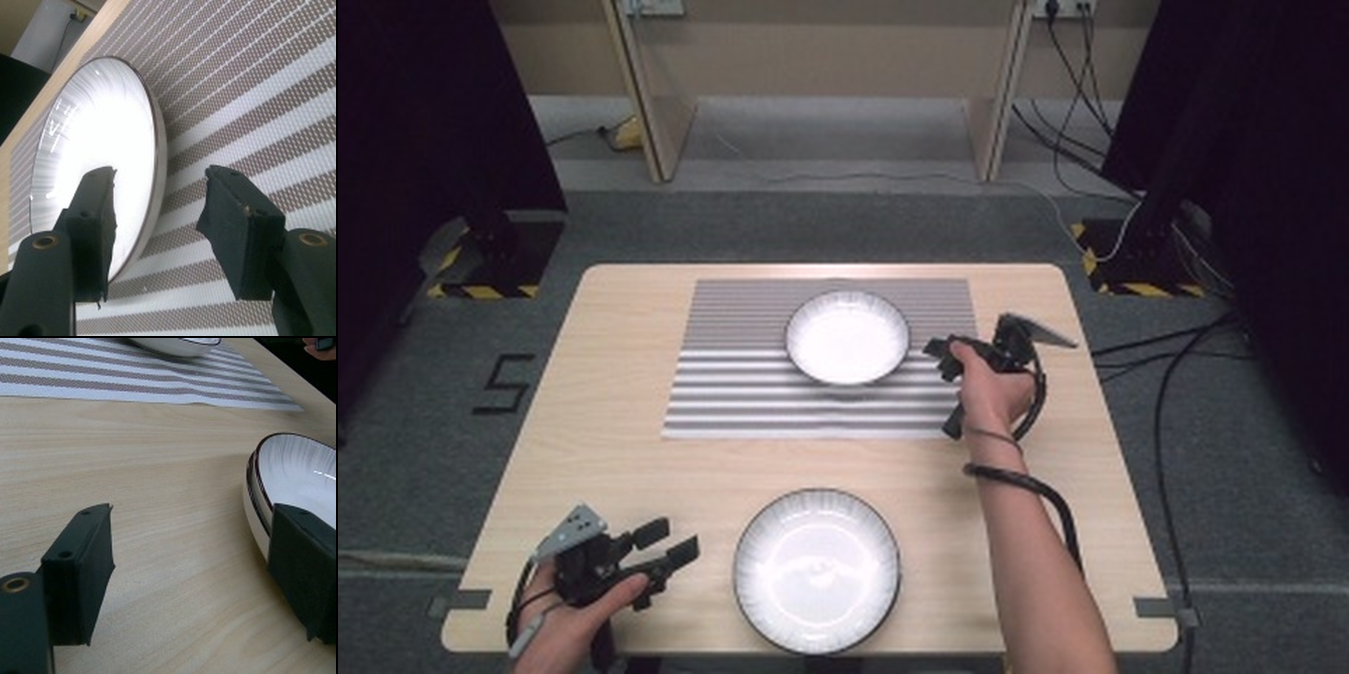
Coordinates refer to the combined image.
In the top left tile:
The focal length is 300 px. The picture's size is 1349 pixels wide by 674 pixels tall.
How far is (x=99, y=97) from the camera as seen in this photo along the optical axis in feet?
0.825

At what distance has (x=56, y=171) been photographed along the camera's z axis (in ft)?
0.929

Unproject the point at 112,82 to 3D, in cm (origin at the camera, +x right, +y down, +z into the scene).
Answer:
(-4.4, -6.8, 23.5)

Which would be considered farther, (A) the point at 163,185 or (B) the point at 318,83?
(A) the point at 163,185

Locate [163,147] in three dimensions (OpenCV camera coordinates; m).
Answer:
(-0.003, -0.012, 0.179)

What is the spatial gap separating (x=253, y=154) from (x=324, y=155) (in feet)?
0.107

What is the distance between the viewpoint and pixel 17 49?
5.488 ft

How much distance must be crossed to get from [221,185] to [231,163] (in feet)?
0.276

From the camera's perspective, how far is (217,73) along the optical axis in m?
0.188

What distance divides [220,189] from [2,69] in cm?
136.9

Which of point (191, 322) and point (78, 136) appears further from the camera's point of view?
point (78, 136)

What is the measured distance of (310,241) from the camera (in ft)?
0.238

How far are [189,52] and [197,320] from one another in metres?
0.167

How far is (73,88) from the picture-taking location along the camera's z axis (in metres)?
0.265

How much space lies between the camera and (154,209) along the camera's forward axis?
174 mm

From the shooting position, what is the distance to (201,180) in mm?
184

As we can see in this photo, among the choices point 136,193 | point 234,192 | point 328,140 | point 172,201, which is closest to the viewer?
point 234,192
